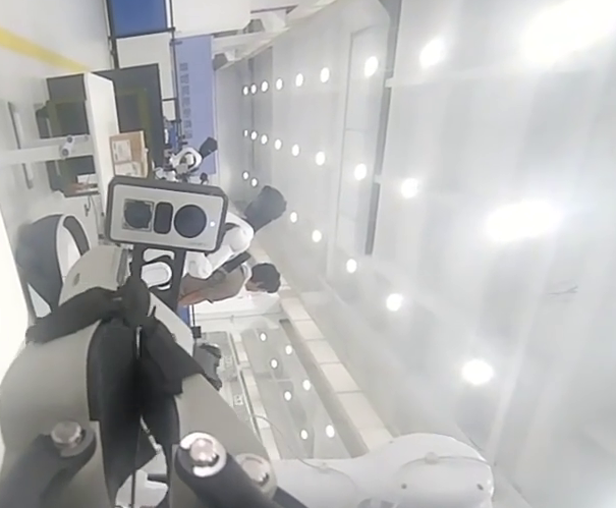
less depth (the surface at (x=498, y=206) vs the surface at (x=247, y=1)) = surface at (x=498, y=206)
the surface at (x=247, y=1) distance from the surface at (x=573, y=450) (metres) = 5.92
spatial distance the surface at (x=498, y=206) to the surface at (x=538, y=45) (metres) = 1.16
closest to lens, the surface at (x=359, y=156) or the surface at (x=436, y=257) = surface at (x=436, y=257)
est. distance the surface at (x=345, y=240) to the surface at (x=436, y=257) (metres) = 1.67
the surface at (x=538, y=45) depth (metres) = 4.49
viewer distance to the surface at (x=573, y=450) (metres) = 4.16
